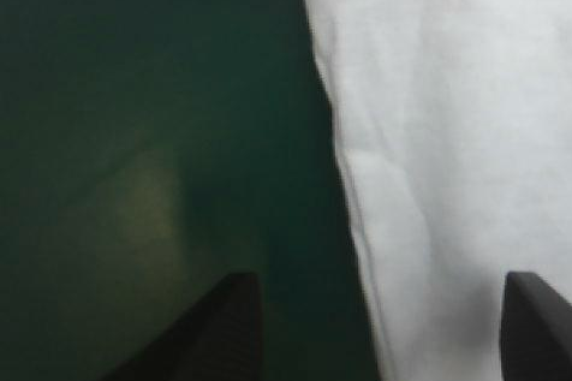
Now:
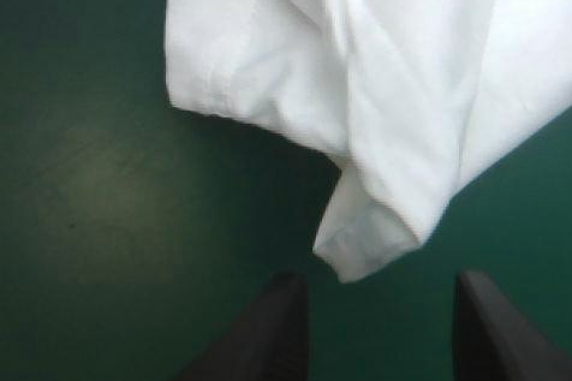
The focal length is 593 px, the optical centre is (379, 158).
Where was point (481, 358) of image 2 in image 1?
on the gripper
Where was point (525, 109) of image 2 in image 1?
out of view
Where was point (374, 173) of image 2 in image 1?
out of view
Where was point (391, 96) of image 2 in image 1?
out of view
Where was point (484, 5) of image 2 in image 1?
out of view
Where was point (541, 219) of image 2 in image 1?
out of view
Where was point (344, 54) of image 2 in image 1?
out of view
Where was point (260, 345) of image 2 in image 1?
on the gripper
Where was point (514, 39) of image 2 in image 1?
out of view
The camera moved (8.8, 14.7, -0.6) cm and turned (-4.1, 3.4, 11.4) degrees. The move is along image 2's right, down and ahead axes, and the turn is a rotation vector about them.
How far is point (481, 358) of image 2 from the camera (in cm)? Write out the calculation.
In image 1: it moves with the camera, so can't triangulate
Depth by eye ≈ 9.6 cm
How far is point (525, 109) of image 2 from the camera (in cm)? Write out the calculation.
In image 1: out of view, so can't triangulate
Depth by eye ≈ 17.2 cm
